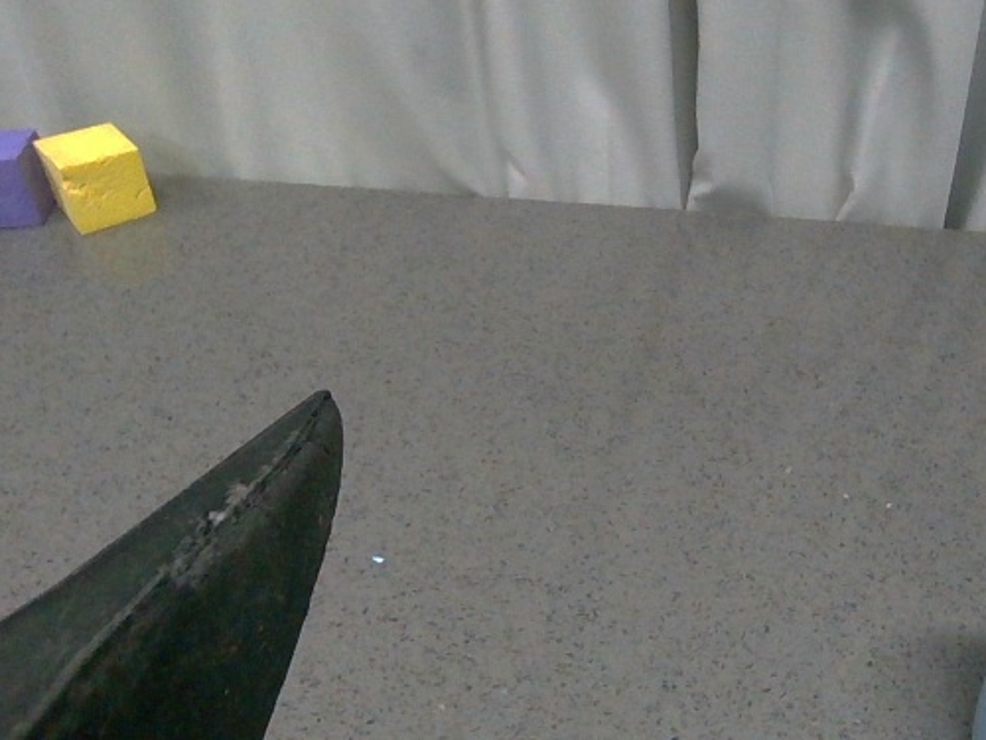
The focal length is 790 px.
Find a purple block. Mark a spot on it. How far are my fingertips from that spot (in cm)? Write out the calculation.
Where the fingertips would meet: at (672, 421), depth ~ 10.2 cm
Purple block: at (2, 174), depth ~ 59.1 cm
Ahead = object depth - fingertip depth = 59.1 - 10.2 = 48.9 cm
Right of the fingertips ~ -45.8 cm
Down from the fingertips ~ -9.7 cm
Straight-line distance = sqrt(ahead**2 + right**2 + down**2) = sqrt(48.9**2 + (-45.8)**2 + (-9.7)**2) = 67.7 cm
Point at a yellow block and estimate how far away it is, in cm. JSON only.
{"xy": [95, 174], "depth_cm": 60.0}
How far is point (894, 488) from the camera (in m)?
0.440
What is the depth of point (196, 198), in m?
0.679
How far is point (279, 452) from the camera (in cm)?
8.2
